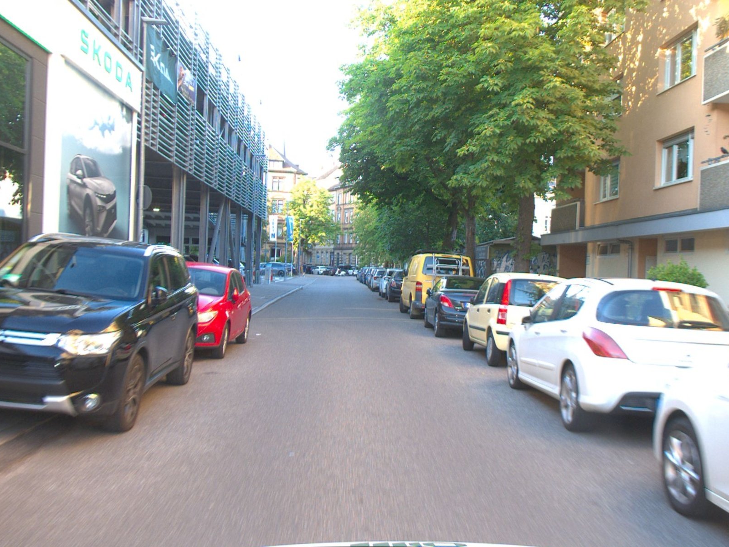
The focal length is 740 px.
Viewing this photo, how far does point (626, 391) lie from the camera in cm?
669

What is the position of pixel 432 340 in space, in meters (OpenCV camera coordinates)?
(1.45, 1.36, 15.72)

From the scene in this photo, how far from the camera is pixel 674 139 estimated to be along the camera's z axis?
71.9 feet

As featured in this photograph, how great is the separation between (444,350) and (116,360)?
8.64 meters

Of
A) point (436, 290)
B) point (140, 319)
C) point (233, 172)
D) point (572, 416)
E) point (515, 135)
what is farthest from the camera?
point (233, 172)

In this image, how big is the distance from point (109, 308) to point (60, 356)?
28.0 inches

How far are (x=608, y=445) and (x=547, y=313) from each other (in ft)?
7.78

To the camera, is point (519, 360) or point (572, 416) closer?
point (572, 416)

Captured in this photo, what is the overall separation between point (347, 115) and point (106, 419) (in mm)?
31903

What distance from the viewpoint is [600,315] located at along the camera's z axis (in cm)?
722

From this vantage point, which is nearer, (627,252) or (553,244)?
(627,252)

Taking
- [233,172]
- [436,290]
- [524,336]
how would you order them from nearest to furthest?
[524,336]
[436,290]
[233,172]

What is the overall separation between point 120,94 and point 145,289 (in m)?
10.5

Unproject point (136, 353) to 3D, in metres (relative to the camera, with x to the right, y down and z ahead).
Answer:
(-1.96, 0.66, 6.33)

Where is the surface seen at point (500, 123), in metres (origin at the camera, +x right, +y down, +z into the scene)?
(3.18, -3.34, 17.10)

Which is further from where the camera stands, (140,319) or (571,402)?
(571,402)

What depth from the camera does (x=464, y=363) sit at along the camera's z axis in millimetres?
12137

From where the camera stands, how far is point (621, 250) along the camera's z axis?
25.4 m

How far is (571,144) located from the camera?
17243mm

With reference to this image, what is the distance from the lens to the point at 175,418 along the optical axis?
7287mm

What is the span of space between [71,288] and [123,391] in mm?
1229

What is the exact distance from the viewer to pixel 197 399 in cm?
822

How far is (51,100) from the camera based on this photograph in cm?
1319
